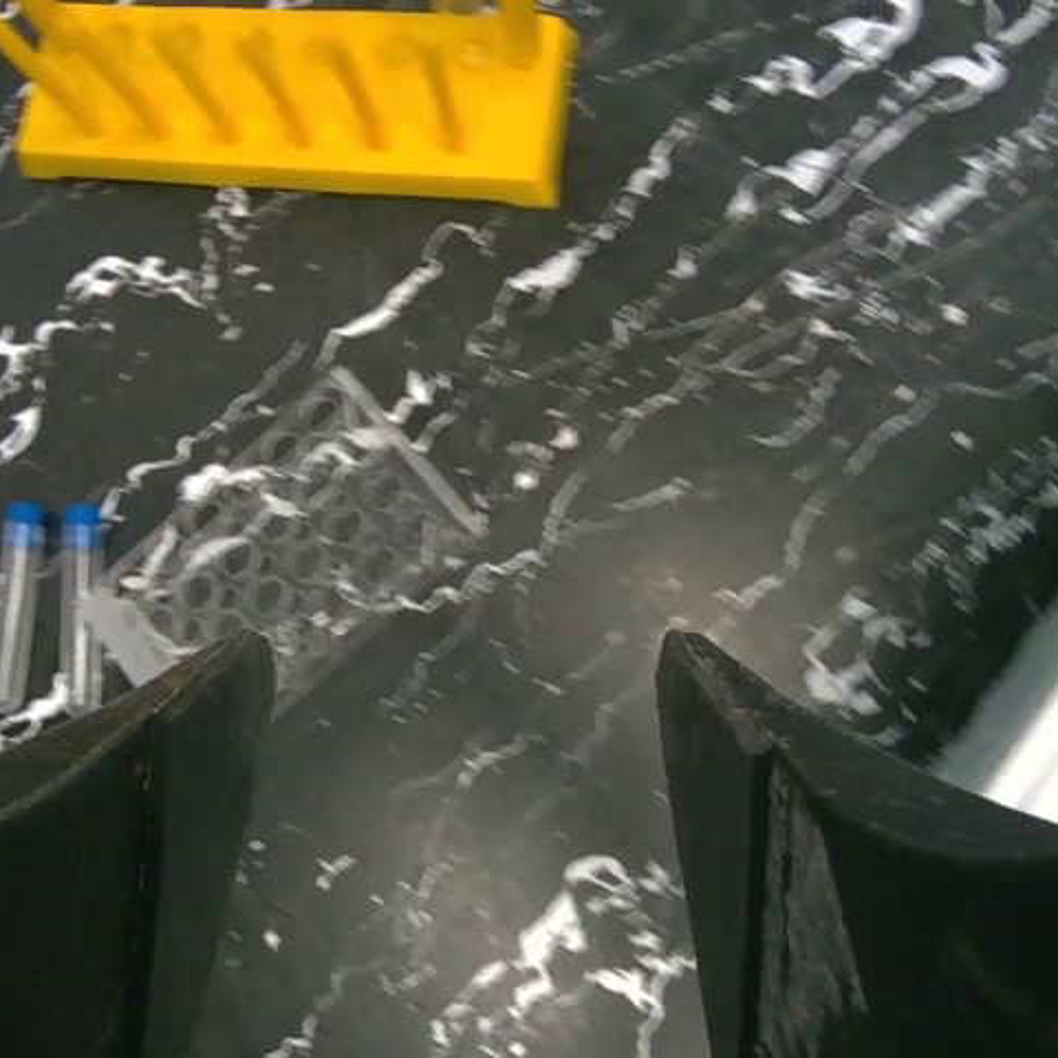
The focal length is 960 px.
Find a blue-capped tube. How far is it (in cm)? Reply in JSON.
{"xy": [23, 530], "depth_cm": 38.6}
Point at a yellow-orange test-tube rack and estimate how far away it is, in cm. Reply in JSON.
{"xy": [309, 100], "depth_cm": 38.5}
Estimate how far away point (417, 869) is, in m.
0.353
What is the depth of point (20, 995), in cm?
7.2
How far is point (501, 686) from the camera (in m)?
0.359
